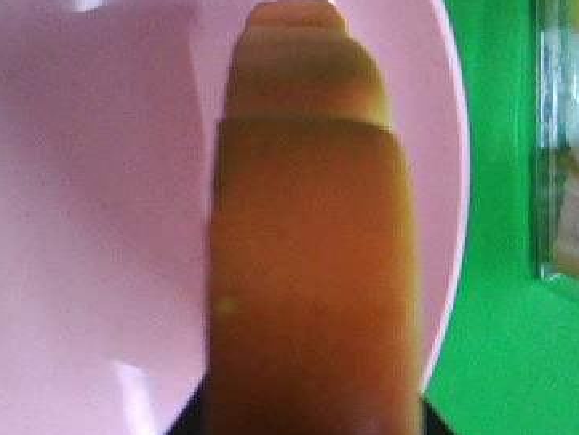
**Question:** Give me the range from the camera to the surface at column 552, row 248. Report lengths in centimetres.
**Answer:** About 28.9 cm from the camera.

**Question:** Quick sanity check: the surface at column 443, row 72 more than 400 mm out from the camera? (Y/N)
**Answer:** N

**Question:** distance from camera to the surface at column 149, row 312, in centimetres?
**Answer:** Depth: 19.2 cm.

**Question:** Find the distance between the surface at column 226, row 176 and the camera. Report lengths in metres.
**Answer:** Approximately 0.067 m.

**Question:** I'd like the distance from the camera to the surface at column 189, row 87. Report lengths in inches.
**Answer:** It's 7.2 in away.

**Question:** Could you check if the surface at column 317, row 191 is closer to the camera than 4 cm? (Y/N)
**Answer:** N

